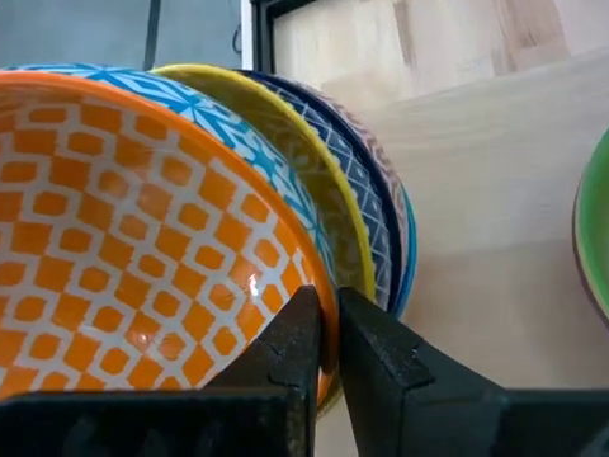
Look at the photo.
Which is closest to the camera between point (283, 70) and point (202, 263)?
Point (202, 263)

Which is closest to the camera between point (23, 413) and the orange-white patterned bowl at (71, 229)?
Point (23, 413)

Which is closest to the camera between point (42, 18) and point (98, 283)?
Point (98, 283)

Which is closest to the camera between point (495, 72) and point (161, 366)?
Point (161, 366)

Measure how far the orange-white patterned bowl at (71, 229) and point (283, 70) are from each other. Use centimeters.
36.9 centimeters

